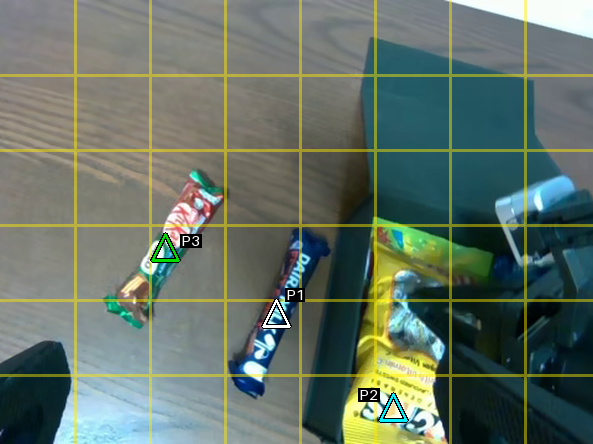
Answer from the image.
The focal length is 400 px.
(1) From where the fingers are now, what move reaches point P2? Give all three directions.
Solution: 9.3 centimeters to the right, then 14.6 centimeters down, then 10.6 centimeters forward
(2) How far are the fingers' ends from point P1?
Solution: approximately 23.0 centimeters
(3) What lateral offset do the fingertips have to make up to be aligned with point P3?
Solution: 6.9 centimeters to the left
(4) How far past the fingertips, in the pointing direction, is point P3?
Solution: approximately 21.8 centimeters
